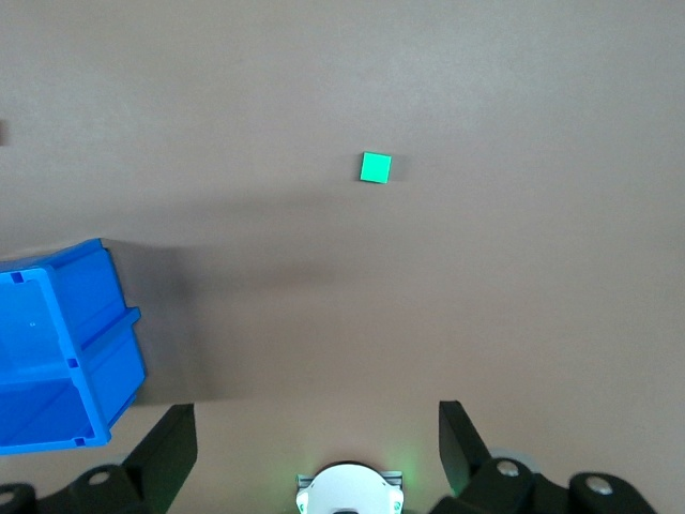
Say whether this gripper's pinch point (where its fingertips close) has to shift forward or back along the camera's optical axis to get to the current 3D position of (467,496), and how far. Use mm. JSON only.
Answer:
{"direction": "back", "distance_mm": 71}

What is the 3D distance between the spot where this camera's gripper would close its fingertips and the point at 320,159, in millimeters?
447

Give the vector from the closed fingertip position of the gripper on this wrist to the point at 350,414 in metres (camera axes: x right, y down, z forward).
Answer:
(0.020, 0.202, 0.528)

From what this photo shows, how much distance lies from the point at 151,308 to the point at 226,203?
0.704ft

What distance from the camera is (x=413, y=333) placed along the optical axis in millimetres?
641

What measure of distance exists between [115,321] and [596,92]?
73.2 centimetres

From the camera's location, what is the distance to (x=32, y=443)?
1.795 ft

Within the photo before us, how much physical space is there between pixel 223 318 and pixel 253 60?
37.4cm

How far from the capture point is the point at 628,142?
0.541 meters

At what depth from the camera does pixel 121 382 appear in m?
0.606

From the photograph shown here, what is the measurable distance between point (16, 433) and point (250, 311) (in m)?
0.359

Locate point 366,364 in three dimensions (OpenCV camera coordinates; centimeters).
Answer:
(3.4, 16.9, 66.1)

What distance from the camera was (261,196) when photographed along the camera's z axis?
1.917 feet

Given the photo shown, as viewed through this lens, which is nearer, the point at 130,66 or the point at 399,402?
the point at 130,66

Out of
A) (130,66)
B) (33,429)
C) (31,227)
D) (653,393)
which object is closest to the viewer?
(130,66)

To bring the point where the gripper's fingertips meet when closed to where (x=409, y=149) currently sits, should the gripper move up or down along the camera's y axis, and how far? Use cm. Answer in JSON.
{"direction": "up", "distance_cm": 20.7}

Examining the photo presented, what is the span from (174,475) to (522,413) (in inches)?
26.48

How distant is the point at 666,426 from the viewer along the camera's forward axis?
2.206 feet

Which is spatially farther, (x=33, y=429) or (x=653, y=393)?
(x=653, y=393)

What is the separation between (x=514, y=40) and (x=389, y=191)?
241 mm

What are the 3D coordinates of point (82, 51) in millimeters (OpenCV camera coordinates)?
(-341, -269, 534)

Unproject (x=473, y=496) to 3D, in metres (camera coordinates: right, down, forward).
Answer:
(0.029, 0.054, 0.093)

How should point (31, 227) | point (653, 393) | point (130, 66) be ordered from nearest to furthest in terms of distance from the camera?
1. point (130, 66)
2. point (31, 227)
3. point (653, 393)

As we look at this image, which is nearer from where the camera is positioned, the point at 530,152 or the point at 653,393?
the point at 530,152

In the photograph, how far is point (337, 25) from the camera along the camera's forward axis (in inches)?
20.17

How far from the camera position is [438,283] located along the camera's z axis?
2.012 feet

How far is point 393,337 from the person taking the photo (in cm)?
64.4
